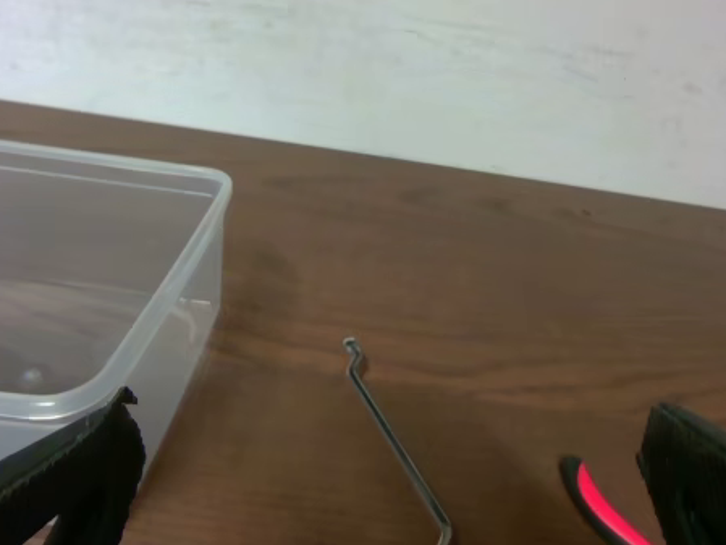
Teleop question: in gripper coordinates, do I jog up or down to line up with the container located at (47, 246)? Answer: Down.
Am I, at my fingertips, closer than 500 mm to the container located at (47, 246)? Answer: Yes.
